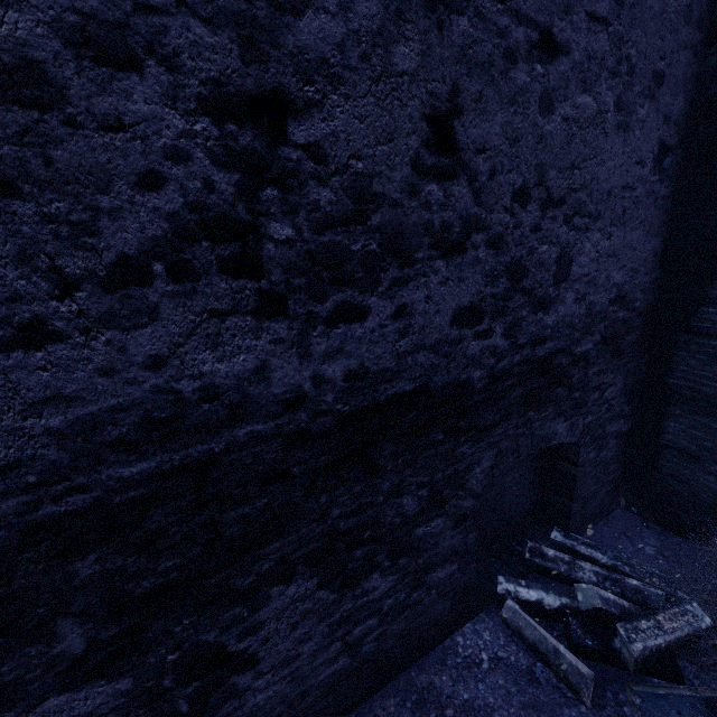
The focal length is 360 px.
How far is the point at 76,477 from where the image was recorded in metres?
1.45

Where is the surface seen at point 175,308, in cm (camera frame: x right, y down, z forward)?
(-76, -21, 148)

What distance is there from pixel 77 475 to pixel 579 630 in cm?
371

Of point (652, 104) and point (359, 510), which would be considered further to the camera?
point (652, 104)

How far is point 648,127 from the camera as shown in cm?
282

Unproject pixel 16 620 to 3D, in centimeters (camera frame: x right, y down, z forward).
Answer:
(-139, 106, 145)

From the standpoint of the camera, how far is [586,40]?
7.43 ft

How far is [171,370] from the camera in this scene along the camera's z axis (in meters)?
1.53

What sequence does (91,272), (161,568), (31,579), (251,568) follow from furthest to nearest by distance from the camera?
(251,568) → (161,568) → (31,579) → (91,272)

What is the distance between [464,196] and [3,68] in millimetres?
1961

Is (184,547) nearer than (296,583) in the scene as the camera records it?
Yes

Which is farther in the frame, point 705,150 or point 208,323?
point 705,150

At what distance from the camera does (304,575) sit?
2.12 metres

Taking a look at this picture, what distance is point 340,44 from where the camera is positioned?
1564 millimetres

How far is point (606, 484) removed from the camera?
405 centimetres

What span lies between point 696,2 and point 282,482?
182 inches

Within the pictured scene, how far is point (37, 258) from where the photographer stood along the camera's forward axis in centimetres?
125

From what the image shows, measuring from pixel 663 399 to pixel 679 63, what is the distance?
2997mm

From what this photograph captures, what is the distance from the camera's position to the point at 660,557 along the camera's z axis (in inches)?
145

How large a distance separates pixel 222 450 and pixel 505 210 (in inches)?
85.1

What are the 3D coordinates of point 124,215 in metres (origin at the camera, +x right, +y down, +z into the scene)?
(-0.87, -0.53, 1.34)

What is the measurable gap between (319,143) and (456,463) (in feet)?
7.14

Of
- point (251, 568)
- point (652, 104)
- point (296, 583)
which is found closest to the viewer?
point (251, 568)
